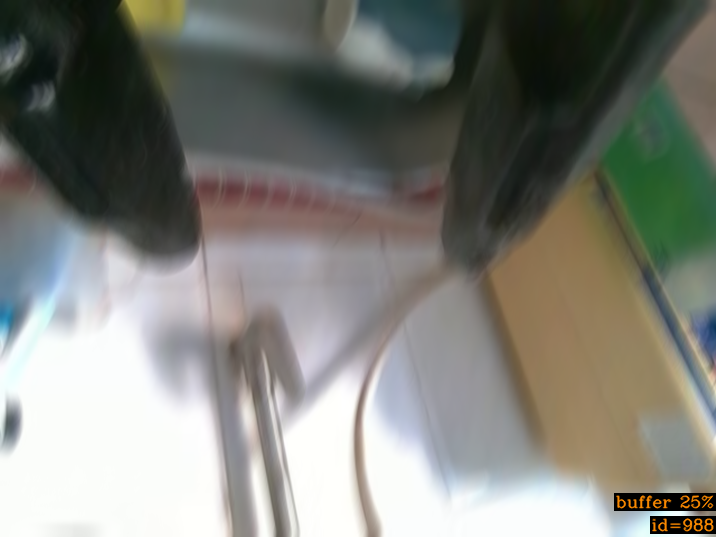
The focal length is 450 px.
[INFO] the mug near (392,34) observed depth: 351 mm
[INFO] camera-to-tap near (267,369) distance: 312 mm
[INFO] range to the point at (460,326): 500 mm
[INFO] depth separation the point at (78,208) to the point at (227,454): 274 mm
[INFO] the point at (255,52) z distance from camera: 392 mm
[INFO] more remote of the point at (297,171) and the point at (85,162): the point at (297,171)
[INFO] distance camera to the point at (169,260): 96 mm
